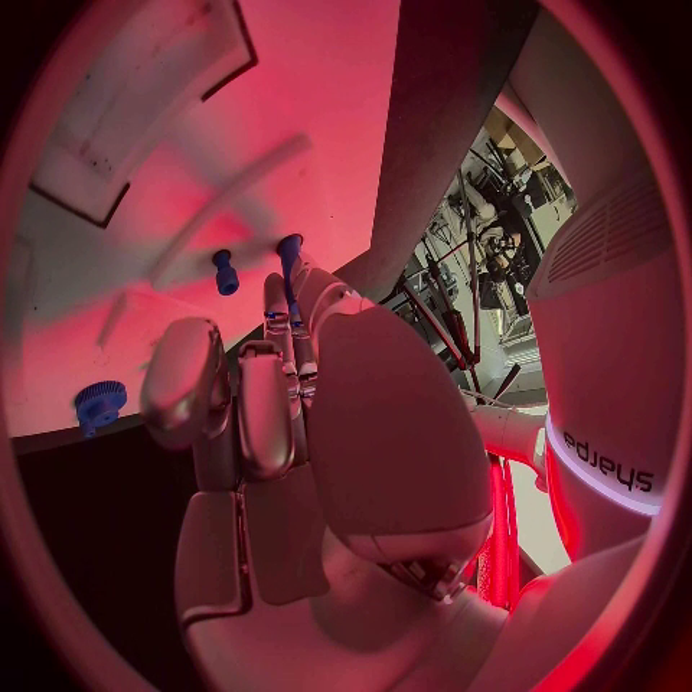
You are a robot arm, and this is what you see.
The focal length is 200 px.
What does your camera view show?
A robotic hand reaches over a table under reddish light, with a few small blue parts on the table and a cluttered room in the background.
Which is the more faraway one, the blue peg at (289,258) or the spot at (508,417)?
the spot at (508,417)
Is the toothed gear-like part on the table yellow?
No, it's blue.
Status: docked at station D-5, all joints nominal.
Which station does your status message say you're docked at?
Station D-5
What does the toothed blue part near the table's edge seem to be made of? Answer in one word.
Plastic
